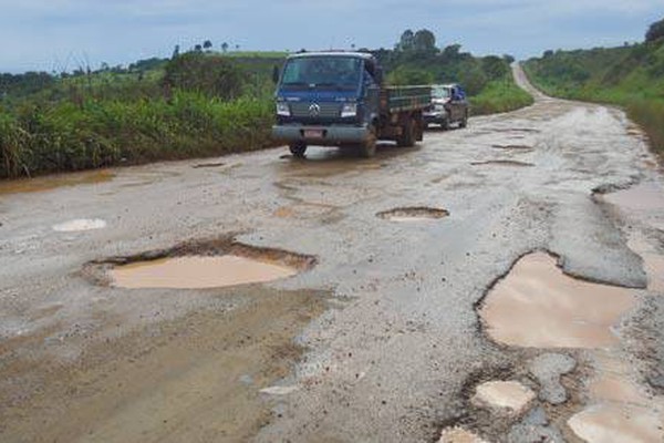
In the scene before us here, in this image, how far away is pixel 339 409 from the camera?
3883mm

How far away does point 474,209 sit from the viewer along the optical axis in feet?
32.2

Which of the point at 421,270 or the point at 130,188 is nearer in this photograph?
the point at 421,270

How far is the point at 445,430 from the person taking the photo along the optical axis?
371 cm

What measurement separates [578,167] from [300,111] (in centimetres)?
556

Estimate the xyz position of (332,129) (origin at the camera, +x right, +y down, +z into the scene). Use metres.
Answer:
(0.01, -1.82, 15.09)

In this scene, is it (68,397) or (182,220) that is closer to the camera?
(68,397)

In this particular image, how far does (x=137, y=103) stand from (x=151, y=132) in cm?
106

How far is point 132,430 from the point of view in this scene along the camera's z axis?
143 inches

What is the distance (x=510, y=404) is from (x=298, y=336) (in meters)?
1.51

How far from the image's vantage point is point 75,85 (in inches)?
631

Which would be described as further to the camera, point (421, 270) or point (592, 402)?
point (421, 270)

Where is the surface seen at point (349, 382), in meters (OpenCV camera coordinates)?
(0.09, 0.89, 4.23)

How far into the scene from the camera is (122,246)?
24.4 feet

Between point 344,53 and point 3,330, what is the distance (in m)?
11.4

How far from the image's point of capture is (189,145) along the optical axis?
54.1 feet

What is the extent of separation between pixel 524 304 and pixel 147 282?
3.01m

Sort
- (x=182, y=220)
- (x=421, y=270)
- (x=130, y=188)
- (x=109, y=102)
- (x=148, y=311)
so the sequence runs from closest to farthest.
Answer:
(x=148, y=311) → (x=421, y=270) → (x=182, y=220) → (x=130, y=188) → (x=109, y=102)

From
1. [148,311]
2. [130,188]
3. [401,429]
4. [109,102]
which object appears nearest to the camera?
[401,429]

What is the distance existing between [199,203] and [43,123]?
5013mm

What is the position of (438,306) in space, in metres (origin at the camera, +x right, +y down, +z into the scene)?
(0.79, 0.63, 5.69)

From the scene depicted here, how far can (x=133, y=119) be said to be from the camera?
15.6 metres

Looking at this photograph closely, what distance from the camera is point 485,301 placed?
5902mm
